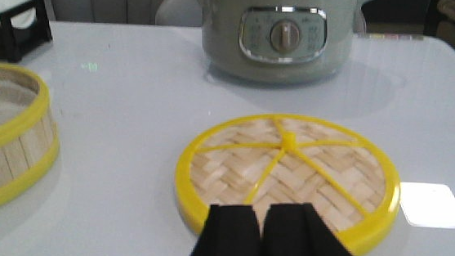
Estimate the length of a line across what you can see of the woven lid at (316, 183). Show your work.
Actual size ≈ 21.2 cm
Opposite edges: (177, 163), (398, 195)
Size in the image = √((398 - 177)² + (195 - 163)²) = 223 px
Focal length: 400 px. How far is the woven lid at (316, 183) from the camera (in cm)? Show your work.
Depth = focal length · actual size / size in the image = 400 · 21.2 / 223 = 38.0 cm
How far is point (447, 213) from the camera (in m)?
0.383
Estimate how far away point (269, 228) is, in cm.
10.4
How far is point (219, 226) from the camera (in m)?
0.101
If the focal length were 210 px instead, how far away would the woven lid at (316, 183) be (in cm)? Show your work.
Depth = focal length · actual size / size in the image = 210 · 21.2 / 223 = 20.0 cm
